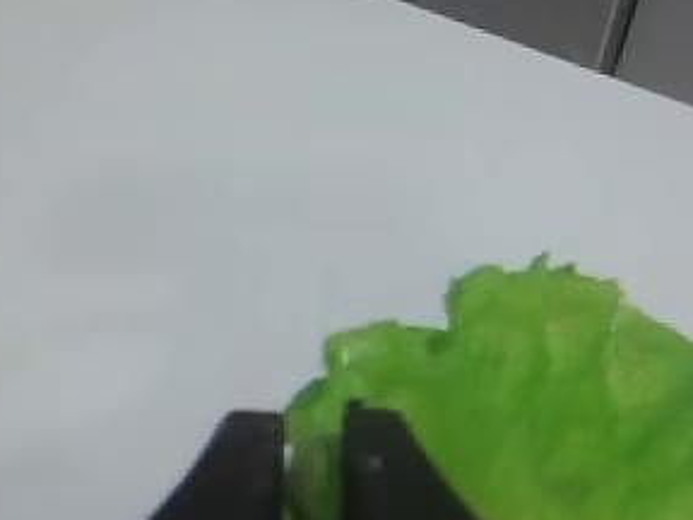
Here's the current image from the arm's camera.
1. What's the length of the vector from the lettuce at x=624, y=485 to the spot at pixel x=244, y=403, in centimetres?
About 13.1 centimetres, straight-line.
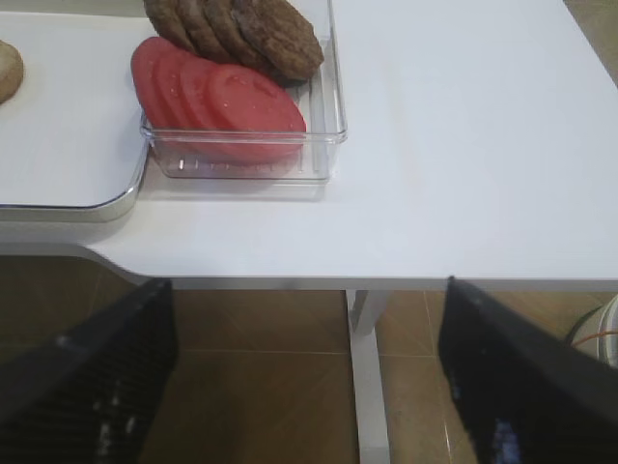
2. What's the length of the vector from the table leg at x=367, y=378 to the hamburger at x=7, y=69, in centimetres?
About 92.1 centimetres, straight-line.
